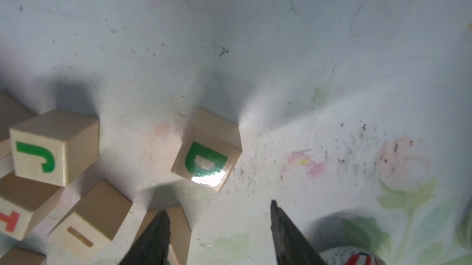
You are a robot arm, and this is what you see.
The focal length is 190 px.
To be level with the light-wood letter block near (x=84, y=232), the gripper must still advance 1.0cm.
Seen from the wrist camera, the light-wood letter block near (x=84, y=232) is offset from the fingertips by 8.3cm left.
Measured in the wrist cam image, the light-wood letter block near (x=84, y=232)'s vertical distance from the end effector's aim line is 3.1cm down.
